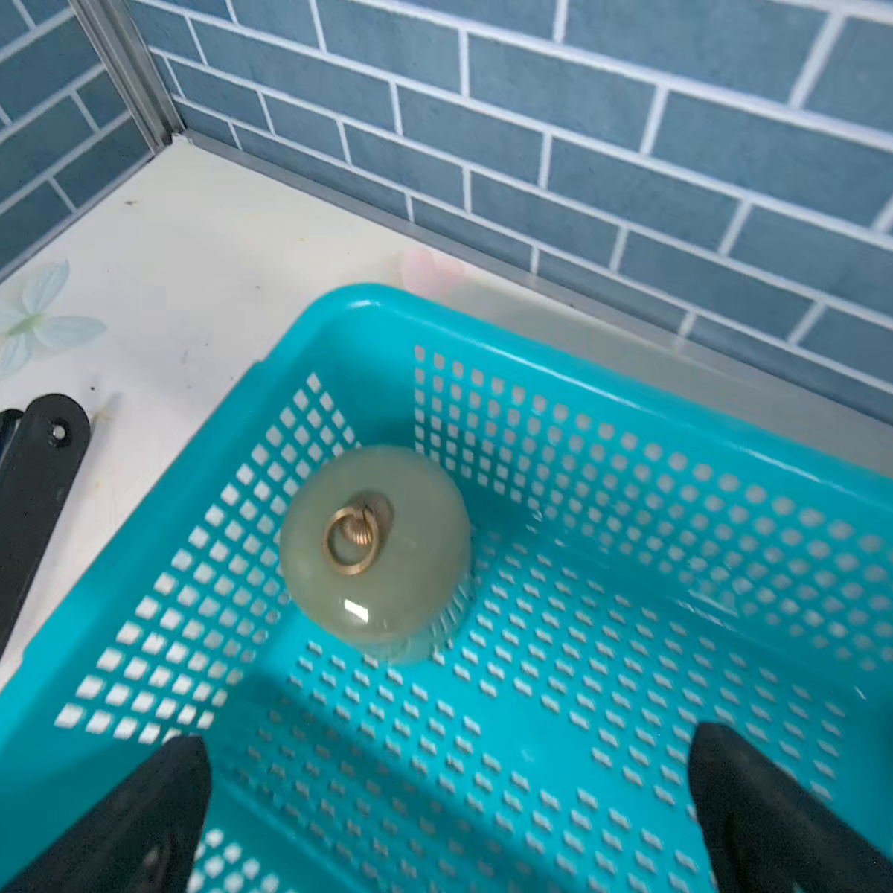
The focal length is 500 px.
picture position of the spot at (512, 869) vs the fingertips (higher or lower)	Lower
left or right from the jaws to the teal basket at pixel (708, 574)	Right
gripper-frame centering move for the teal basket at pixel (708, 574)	Right by 5.3 in, then down by 2.9 in
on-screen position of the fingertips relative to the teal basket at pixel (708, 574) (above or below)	Below
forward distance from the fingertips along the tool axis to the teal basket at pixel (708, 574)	5.6 in
